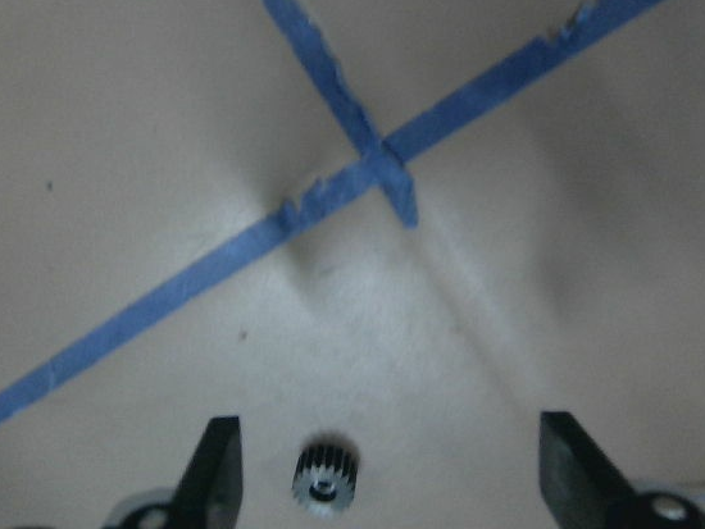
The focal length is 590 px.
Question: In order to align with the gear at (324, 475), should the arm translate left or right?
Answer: left

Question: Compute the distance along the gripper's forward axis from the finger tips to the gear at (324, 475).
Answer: roughly 0.040m

